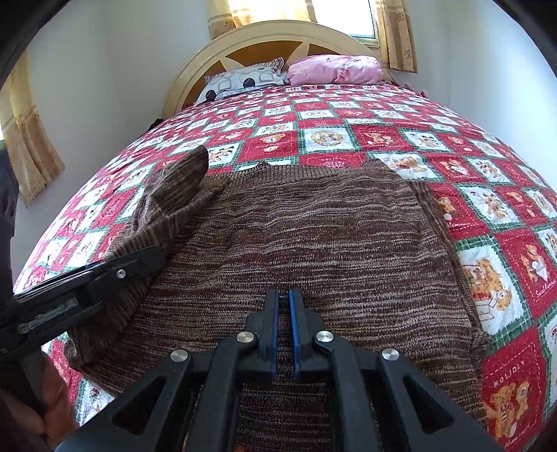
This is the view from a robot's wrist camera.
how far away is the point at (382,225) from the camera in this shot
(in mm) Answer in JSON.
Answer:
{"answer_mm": 138}
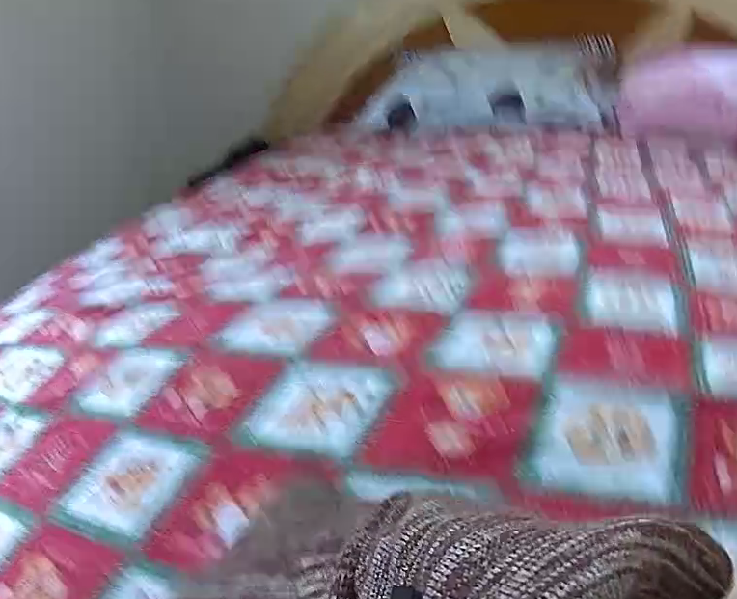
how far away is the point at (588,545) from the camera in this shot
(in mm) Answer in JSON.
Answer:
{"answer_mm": 110}
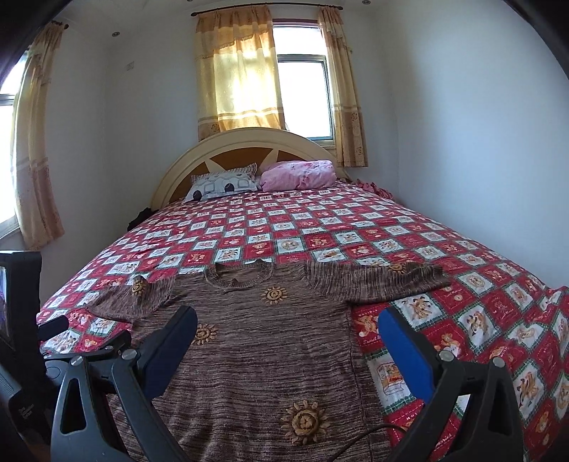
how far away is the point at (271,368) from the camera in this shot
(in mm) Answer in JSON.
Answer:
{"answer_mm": 262}
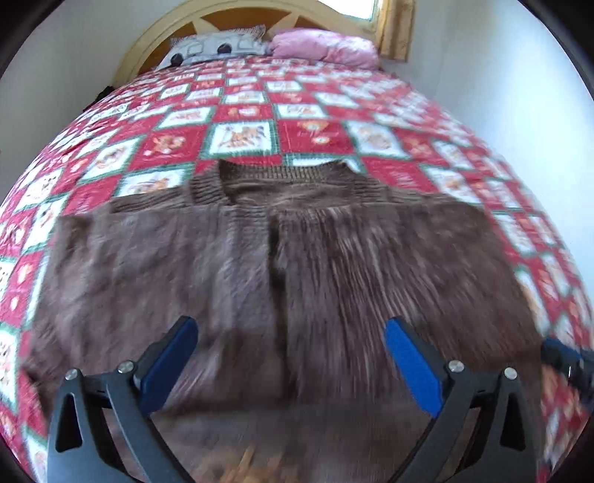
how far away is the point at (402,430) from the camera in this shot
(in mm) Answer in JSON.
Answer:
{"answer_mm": 84}
